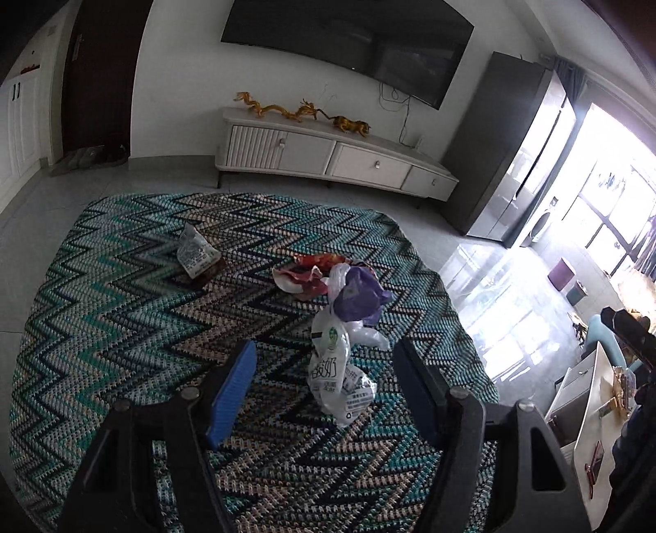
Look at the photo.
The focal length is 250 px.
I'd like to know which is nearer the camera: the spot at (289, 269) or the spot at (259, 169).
the spot at (289, 269)
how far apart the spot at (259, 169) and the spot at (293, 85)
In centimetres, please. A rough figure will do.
approximately 57 cm
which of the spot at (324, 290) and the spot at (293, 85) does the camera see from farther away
the spot at (293, 85)
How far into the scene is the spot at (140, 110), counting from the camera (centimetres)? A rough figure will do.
approximately 91 cm
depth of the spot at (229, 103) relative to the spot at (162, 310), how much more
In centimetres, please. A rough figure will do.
approximately 90 cm
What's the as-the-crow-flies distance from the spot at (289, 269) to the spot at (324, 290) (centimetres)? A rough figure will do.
approximately 6 cm
